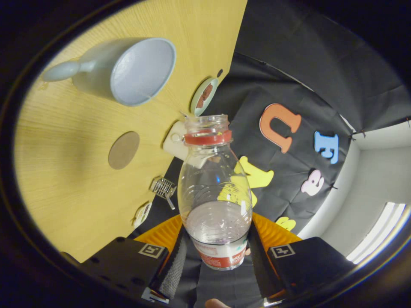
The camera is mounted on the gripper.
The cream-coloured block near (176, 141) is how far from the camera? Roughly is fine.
46 centimeters

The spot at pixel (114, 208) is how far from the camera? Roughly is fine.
41 centimeters

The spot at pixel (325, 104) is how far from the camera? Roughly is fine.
80 centimeters

